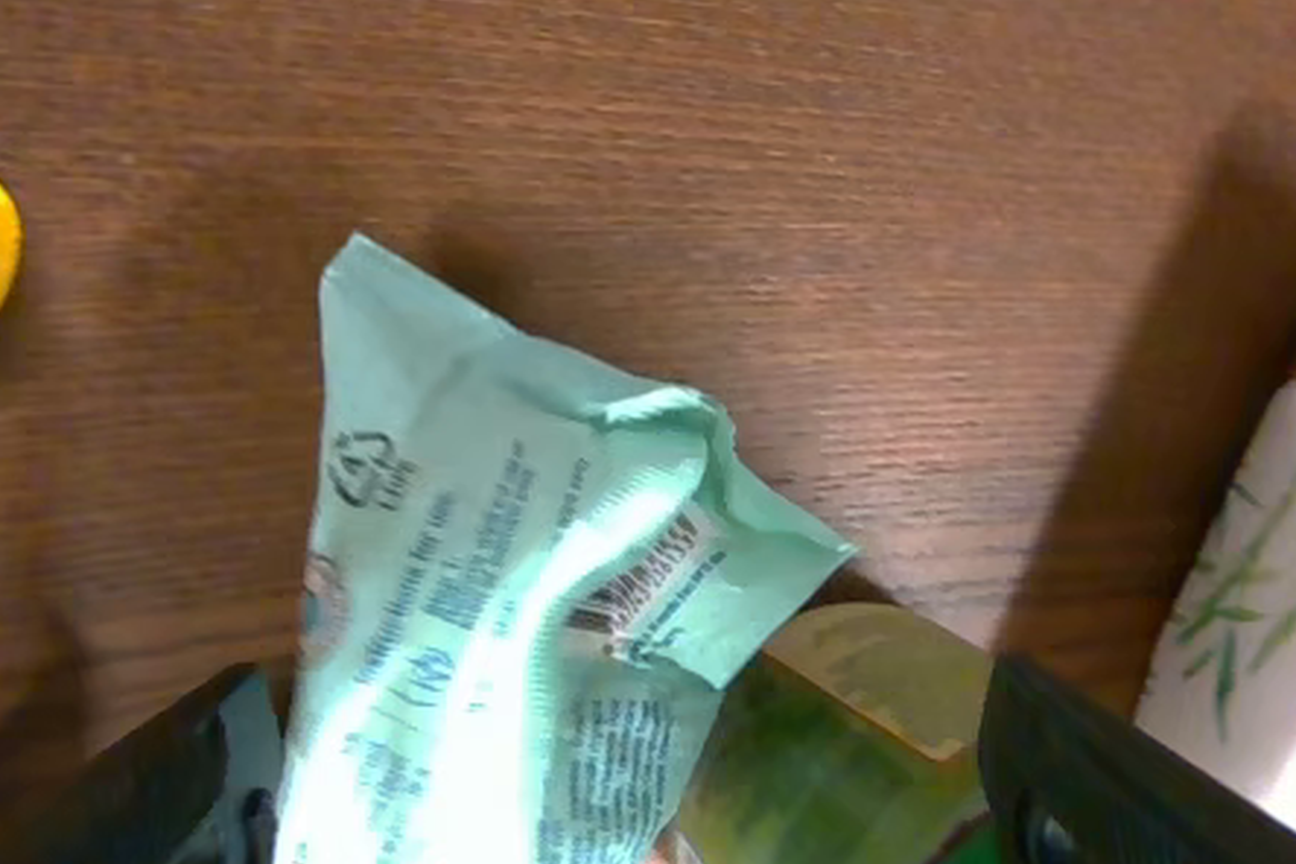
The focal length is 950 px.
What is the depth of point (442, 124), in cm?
14.3
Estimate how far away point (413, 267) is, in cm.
14.4
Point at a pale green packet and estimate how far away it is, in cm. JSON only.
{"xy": [564, 564], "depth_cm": 11.5}
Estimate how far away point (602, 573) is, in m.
0.12
